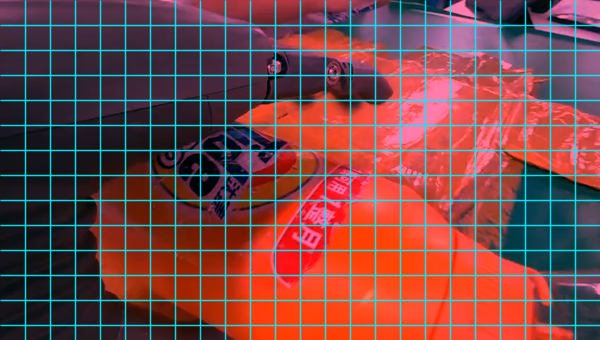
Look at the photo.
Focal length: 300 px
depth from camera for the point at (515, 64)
Around 40.8 cm
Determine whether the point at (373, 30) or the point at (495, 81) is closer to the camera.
The point at (495, 81)
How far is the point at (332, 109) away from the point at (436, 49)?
Around 25.2 cm
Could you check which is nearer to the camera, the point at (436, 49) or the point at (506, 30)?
The point at (436, 49)
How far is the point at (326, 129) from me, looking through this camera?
Around 26.2 cm
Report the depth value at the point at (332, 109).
Around 28.6 cm
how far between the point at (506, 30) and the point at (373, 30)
Around 24.2 cm
